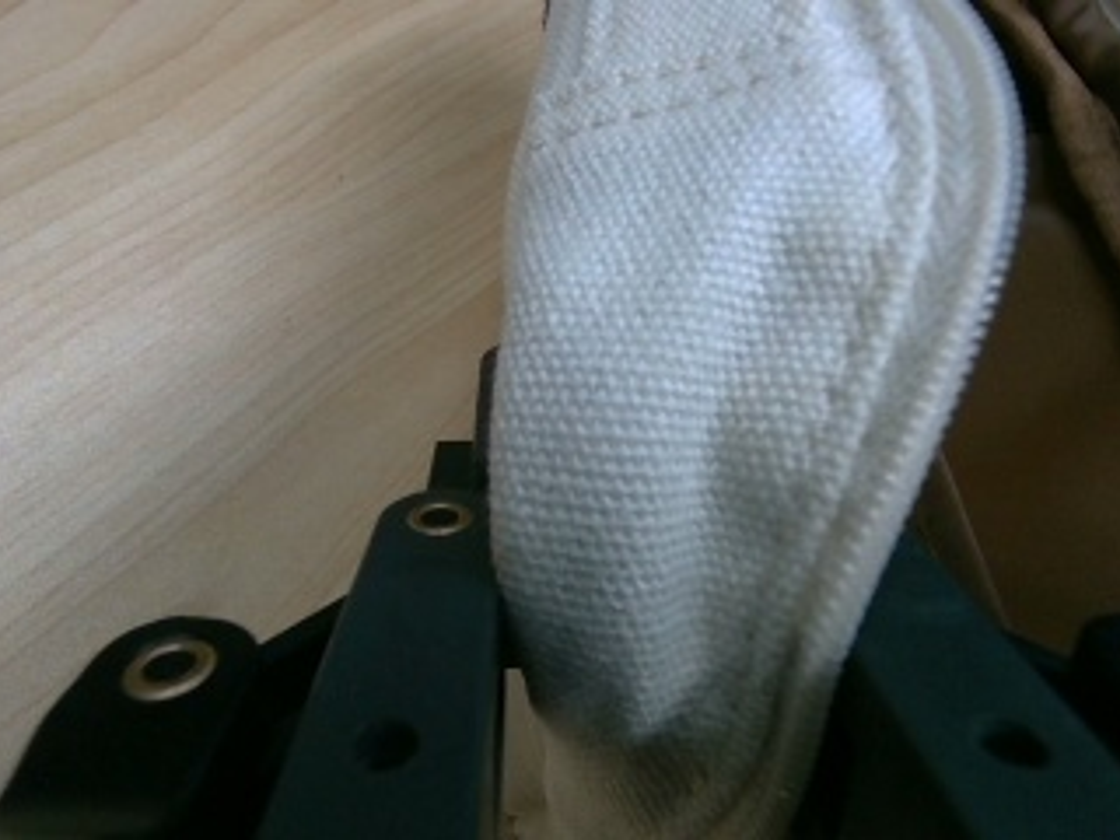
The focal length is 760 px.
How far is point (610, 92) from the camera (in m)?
0.072
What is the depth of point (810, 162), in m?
0.066
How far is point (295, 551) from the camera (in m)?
0.132
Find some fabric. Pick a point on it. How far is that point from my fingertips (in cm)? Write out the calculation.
Where the fingertips would meet: at (608, 463), depth ≈ 11.2 cm
Fabric: at (726, 439), depth ≈ 6.6 cm
Forward = object depth - fingertip depth = 6.6 - 11.2 = -4.6 cm
Right of the fingertips ≈ 0.6 cm
Down from the fingertips ≈ -0.5 cm
Total distance = √(forward² + right² + down²) = √((-4.6)² + 0.6² + (-0.5)²) = 4.7 cm
